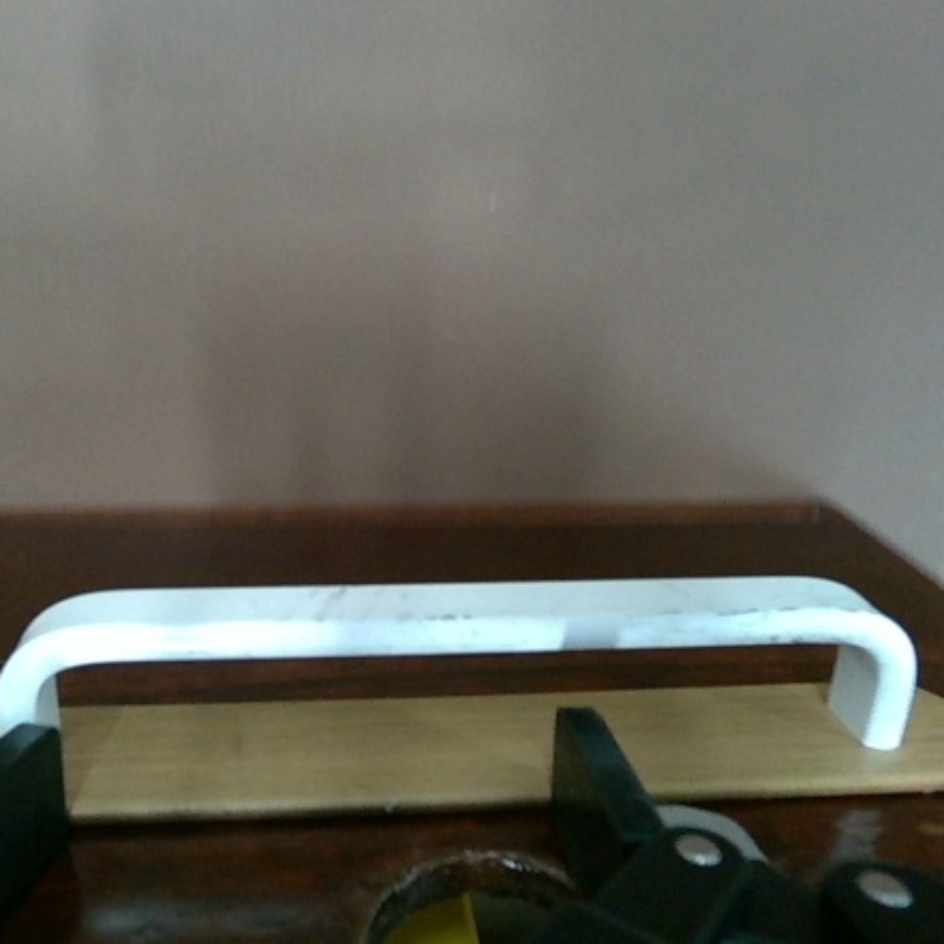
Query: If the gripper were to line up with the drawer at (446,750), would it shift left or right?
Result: Right
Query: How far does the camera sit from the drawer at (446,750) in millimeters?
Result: 155 millimeters
